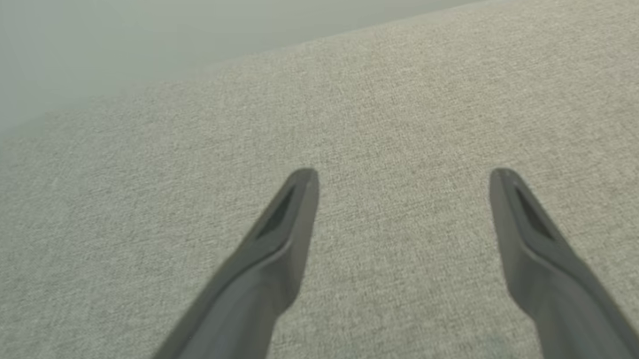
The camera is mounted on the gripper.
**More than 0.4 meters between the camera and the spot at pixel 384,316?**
no

